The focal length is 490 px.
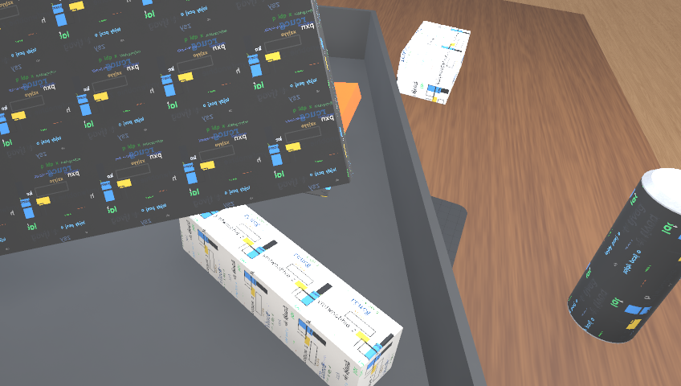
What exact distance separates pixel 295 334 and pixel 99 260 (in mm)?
175

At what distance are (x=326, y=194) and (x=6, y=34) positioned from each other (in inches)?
11.01

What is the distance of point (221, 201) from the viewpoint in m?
0.306

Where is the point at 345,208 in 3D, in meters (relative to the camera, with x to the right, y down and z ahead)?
(0.005, 0.015, 0.468)

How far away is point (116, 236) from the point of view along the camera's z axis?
1.340 ft

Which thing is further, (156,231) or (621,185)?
(621,185)

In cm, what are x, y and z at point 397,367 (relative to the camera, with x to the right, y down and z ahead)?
(3.9, 12.1, 34.1)

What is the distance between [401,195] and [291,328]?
170 millimetres

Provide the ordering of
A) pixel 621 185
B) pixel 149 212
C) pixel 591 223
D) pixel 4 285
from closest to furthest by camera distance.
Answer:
pixel 149 212, pixel 4 285, pixel 591 223, pixel 621 185

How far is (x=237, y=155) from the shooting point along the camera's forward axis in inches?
11.87

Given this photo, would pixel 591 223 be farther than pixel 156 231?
Yes

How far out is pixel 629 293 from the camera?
345 millimetres

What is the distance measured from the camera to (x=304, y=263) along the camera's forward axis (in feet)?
1.129

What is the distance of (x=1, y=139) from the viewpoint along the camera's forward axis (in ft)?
1.011

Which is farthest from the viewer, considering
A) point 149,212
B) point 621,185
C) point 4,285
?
point 621,185

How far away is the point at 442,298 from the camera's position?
315 mm

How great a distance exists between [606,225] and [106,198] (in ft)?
1.494

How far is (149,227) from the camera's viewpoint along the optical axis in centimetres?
42.1

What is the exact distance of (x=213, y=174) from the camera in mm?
304

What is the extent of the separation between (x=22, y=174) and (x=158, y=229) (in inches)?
4.96

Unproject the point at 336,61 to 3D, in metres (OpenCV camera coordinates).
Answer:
(-0.007, -0.194, 0.727)

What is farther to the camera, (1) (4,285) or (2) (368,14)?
(2) (368,14)

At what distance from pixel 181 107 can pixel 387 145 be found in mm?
268
